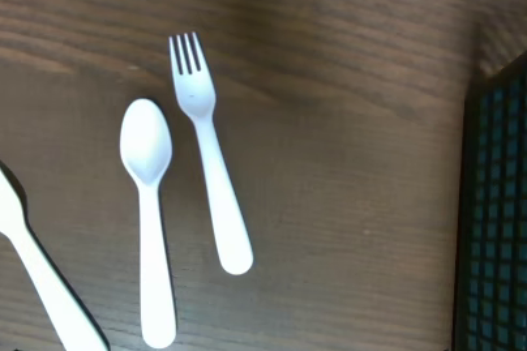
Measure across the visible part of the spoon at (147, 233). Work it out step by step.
Real size ~ 16.1 cm
Edge pixels: (144, 99), (150, 346)
Apparent size = sqrt((150 - 144)**2 + (346 - 99)**2) = 247 px
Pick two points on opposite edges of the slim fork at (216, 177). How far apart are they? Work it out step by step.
Real size ~ 16.5 cm
Edge pixels: (181, 35), (240, 273)
Apparent size = sqrt((240 - 181)**2 + (273 - 35)**2) = 245 px
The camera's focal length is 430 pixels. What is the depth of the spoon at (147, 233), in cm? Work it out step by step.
Distance = focal length * real size / apparent size = 430 * 16.1 / 247 = 28.0 cm
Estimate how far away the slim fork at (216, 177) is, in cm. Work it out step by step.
Distance = focal length * real size / apparent size = 430 * 16.5 / 245 = 29.0 cm
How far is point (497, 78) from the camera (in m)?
0.266
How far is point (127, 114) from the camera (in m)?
0.275
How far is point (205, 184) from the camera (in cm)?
28.5
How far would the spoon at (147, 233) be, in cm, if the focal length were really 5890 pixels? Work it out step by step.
Distance = focal length * real size / apparent size = 5890 * 16.1 / 247 = 383.9 cm
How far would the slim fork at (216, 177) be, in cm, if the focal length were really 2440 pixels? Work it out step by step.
Distance = focal length * real size / apparent size = 2440 * 16.5 / 245 = 164.3 cm
